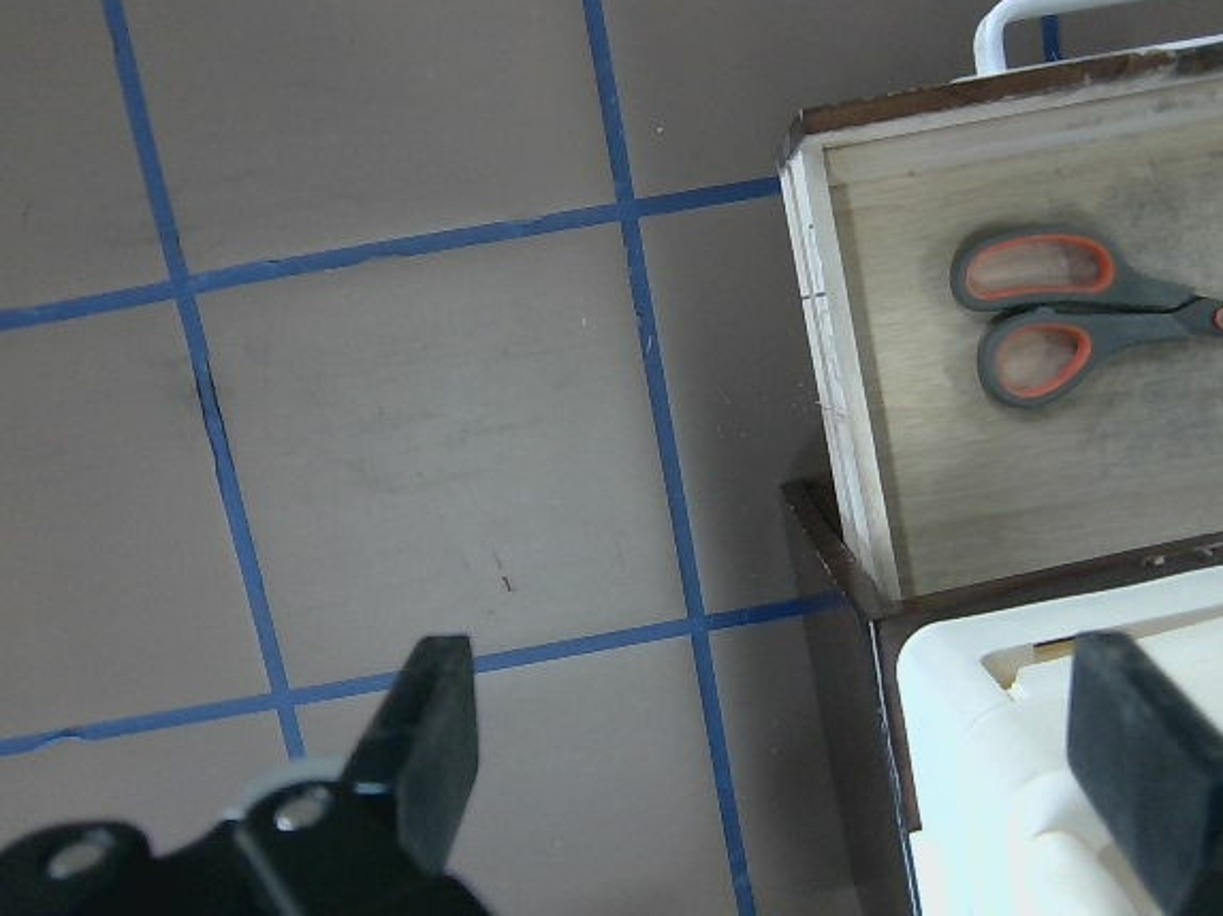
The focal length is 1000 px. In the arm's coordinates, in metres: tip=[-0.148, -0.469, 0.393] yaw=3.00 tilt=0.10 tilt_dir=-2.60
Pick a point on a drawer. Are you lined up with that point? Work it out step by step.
Drawer: at (822, 364)
Going straight down, the gripper lands at: (683, 369)
Gap right in the image ≈ 0.053 m
Gap up in the image ≈ 0.017 m
Image right, in the arm's axes = (cos(yaw), sin(yaw)) = (cos(3.00), sin(3.00)) = (-0.990, 0.141)
Image up, in the arm's axes = (-sin(yaw), cos(yaw)) = (-0.141, -0.990)
Move = gap right × image right + gap up × image up = 0.053 × (-0.990, 0.141) + 0.017 × (-0.141, -0.990) = (-0.055, -0.009) m
Goal = tip + move = (-0.148, -0.469) + (-0.055, -0.009) = (-0.203, -0.478) m
Length of the move = √((-0.055)² + (-0.009)²) = 0.056 m
Lined up (within 0.02 m)? 0.056 ≥ 0.02, so no
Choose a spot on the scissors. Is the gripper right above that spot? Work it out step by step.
Scissors: at (1068, 308)
Going straight down, the gripper lands at: (683, 369)
Gap right in the image ≈ 0.162 m
Gap up in the image ≈ 0.036 m
Image right, in the arm's axes = (cos(yaw), sin(yaw)) = (cos(3.00), sin(3.00)) = (-0.990, 0.141)
Image up, in the arm's axes = (-sin(yaw), cos(yaw)) = (-0.141, -0.990)
Move = gap right × image right + gap up × image up = 0.162 × (-0.990, 0.141) + 0.036 × (-0.141, -0.990) = (-0.165, -0.013) m
Goal = tip + move = (-0.148, -0.469) + (-0.165, -0.013) = (-0.313, -0.482) m
Length of the move = √((-0.165)² + (-0.013)²) = 0.166 m
Lined up (within 0.02 m)? 0.166 ≥ 0.02, so no
